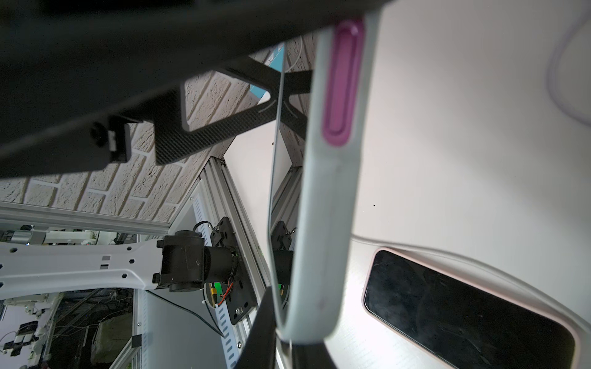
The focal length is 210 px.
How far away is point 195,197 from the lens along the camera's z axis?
0.638 meters

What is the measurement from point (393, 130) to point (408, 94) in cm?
5.0

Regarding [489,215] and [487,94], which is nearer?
[489,215]

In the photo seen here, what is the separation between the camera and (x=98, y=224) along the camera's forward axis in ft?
1.949

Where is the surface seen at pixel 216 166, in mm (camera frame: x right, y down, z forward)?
(-203, -41, 604)

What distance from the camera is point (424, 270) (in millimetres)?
223

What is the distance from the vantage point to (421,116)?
0.267 metres

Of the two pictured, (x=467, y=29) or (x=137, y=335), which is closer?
(x=467, y=29)

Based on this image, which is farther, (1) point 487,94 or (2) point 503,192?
(1) point 487,94

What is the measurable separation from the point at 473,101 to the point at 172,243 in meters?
0.453

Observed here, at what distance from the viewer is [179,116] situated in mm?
106

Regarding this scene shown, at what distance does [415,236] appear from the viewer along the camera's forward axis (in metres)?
0.240

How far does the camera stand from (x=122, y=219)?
636 millimetres

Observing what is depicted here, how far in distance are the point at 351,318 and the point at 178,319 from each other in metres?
0.486

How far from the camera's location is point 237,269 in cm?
41.4

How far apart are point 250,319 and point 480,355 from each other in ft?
1.052

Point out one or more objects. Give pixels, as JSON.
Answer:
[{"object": "charging cable", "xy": [455, 256]}]

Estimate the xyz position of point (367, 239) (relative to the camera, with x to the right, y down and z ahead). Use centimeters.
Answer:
(10.7, 7.2, 27.5)
